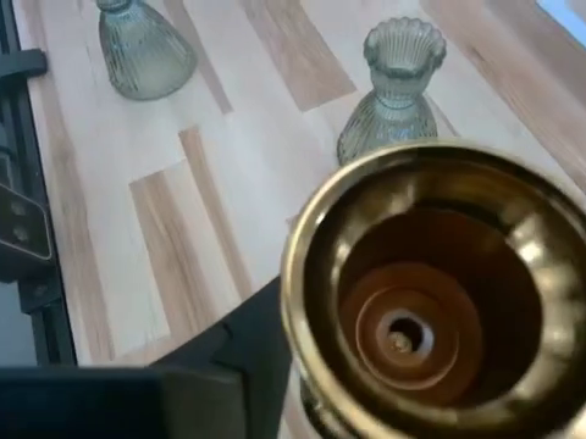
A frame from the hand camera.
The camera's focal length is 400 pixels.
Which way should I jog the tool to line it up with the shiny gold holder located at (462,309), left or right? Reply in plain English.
Relative to the end effector, the shiny gold holder located at (462,309) falls on the right.

